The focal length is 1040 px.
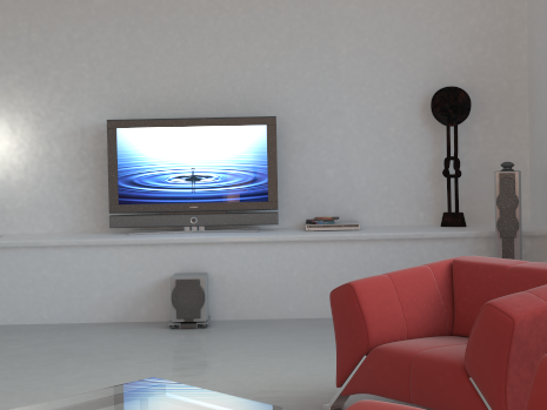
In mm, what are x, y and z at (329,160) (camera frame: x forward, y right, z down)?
(8588, 466, -370)

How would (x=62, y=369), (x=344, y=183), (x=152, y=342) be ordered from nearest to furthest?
(x=62, y=369) < (x=152, y=342) < (x=344, y=183)

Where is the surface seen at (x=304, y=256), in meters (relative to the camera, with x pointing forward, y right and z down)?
(8.04, 0.24, 0.40)

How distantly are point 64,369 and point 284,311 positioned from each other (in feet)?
6.91

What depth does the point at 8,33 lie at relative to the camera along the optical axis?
8.53 metres

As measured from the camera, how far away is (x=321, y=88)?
8.55 m

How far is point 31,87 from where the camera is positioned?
8562mm

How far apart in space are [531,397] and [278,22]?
559cm

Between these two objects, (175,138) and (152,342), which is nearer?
(152,342)

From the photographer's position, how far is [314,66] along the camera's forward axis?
8.53 metres

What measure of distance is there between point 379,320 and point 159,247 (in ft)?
10.6

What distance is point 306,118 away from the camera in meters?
8.57

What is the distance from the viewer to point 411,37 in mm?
8518

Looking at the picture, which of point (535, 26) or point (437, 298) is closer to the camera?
point (437, 298)

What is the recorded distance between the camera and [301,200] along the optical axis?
8614mm

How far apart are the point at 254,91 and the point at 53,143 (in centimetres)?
171

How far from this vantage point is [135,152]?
835 centimetres

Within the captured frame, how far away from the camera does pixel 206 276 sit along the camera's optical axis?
7794 millimetres

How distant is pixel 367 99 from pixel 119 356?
310 centimetres

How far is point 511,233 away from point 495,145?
1155 millimetres

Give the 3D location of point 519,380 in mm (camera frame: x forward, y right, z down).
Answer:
(4508, 1058, 753)

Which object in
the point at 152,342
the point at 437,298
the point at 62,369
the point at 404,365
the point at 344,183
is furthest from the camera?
the point at 344,183

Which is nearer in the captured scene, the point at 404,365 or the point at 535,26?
the point at 404,365
